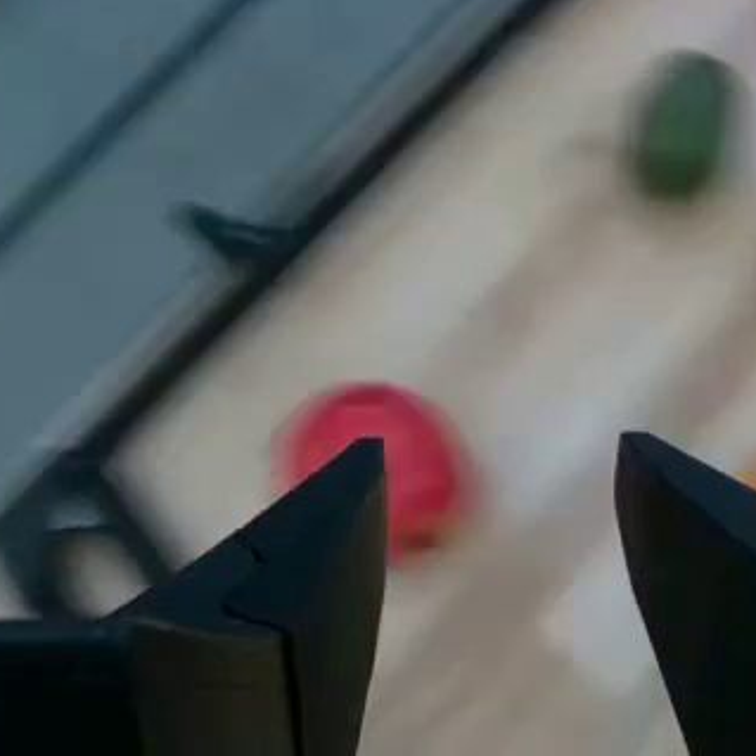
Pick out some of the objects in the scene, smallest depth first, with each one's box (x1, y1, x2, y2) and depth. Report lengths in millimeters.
red round object: [280, 384, 469, 559], 312 mm
dark green oval object: [633, 52, 737, 199], 356 mm

